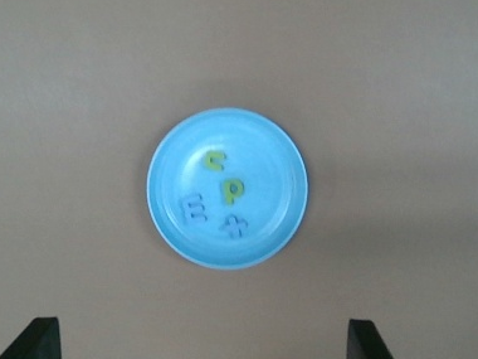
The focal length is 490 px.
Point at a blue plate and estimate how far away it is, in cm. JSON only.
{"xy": [262, 151], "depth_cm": 62.5}
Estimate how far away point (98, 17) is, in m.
0.61
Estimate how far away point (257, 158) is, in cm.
62.5
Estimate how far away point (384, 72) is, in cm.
63.0
